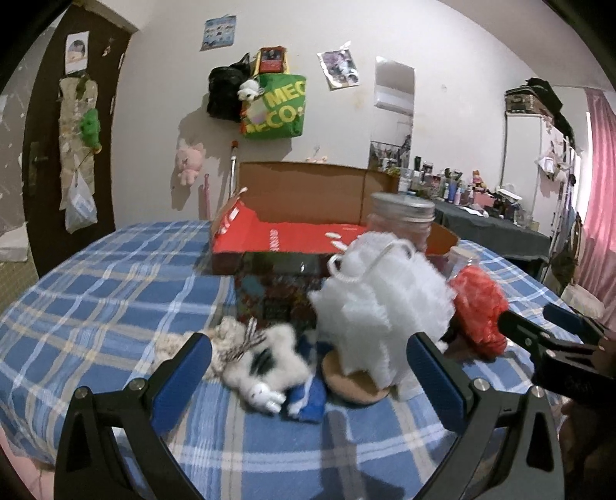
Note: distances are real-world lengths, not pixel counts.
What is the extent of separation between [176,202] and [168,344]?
4.753 feet

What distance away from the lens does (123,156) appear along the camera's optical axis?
1.084 m

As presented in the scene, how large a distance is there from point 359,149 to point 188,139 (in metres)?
1.051

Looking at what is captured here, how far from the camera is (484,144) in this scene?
1.325m

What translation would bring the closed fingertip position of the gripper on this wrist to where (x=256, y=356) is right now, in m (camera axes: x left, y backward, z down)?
(0.035, -0.019, 0.026)

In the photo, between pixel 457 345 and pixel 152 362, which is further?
pixel 457 345

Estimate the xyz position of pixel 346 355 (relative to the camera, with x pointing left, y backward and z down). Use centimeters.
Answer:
(-2.5, -14.6, 5.8)

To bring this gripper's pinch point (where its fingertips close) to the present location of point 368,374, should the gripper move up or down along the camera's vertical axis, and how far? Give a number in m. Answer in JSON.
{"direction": "down", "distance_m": 0.039}

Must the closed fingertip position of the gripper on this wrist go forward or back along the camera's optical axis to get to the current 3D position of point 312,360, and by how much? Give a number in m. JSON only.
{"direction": "forward", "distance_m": 0.031}

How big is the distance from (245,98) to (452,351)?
1.230 metres

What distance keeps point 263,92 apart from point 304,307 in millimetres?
1192

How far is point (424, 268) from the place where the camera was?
0.435 ft

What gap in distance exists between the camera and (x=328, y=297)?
0.146 m

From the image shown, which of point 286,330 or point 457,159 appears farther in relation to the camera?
point 457,159

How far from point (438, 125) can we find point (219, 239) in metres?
1.703

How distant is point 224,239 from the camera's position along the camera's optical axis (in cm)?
32.2

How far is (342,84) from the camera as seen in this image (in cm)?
110.4

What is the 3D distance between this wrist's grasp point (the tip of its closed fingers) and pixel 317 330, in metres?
0.070

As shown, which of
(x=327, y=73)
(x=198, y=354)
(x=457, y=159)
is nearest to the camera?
(x=198, y=354)

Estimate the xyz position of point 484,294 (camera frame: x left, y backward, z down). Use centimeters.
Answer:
(-15.1, -16.1, 2.3)

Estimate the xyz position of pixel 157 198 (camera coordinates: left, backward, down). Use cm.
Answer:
(97.8, -125.6, -44.5)

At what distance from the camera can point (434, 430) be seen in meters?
0.116

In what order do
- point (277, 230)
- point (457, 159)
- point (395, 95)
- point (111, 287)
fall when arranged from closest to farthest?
point (111, 287) → point (277, 230) → point (395, 95) → point (457, 159)

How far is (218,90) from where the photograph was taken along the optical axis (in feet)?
2.871

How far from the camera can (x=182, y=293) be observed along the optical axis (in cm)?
24.0

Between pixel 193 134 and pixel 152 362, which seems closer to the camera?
pixel 152 362

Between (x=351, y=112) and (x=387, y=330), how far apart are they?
1.458m
